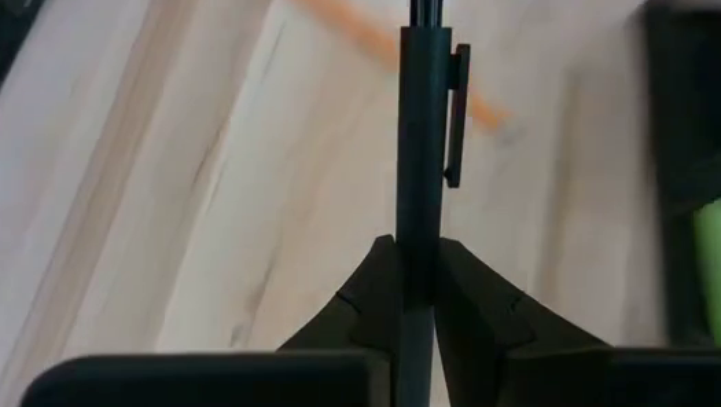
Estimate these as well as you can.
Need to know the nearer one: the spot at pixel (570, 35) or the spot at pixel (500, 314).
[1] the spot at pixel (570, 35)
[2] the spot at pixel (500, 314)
[2]
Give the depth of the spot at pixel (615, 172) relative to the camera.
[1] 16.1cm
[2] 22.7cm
[2]
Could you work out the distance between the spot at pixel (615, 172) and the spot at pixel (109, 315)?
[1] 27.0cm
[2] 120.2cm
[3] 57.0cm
[1]
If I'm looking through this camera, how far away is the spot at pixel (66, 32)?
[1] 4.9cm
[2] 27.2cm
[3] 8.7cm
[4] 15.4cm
[2]
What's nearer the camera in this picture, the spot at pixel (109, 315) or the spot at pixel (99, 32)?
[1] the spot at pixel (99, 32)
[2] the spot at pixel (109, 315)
[2]
